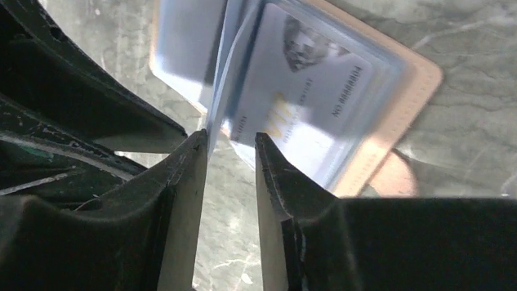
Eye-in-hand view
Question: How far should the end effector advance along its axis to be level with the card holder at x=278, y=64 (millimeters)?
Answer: 37 millimeters

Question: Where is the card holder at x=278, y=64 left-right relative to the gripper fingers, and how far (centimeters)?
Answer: Right by 2.2 centimeters

